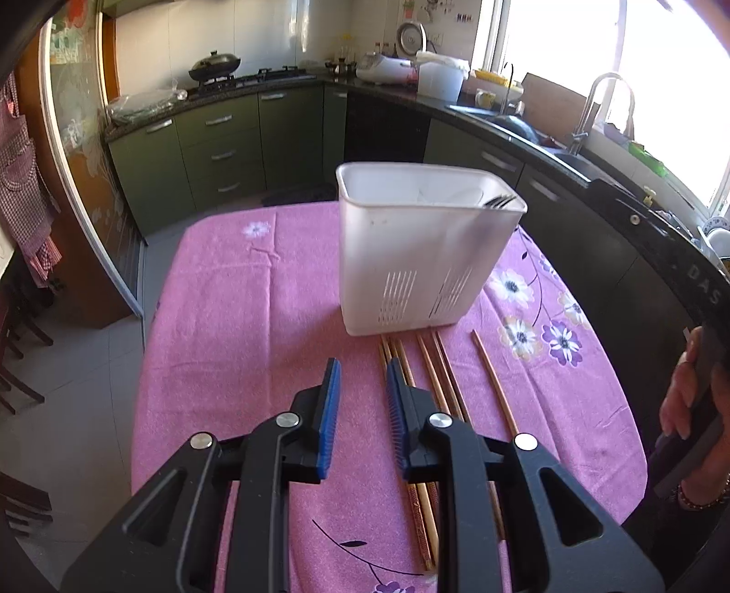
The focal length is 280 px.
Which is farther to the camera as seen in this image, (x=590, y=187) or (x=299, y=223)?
(x=590, y=187)

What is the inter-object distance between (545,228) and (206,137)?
62.94 inches

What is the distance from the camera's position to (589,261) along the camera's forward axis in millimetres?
554

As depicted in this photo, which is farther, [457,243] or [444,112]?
[444,112]

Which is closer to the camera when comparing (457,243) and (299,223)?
(457,243)

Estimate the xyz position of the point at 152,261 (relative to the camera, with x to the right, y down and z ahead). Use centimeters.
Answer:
(-123.0, -21.8, 129.8)

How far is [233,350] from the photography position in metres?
0.26

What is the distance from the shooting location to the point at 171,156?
3.633 feet

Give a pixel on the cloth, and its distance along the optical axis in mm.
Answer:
(237, 319), 285 mm

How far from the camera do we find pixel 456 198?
0.23m

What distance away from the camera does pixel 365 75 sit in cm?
108.2

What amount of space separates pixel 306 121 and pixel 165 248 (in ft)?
3.77

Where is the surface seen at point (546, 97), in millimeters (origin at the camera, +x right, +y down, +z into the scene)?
(808, -886, 788)

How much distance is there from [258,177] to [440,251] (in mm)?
1675

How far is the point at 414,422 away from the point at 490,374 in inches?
8.82

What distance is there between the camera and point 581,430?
218mm

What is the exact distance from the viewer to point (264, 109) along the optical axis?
1.23 m

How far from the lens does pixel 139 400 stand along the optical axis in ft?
0.68
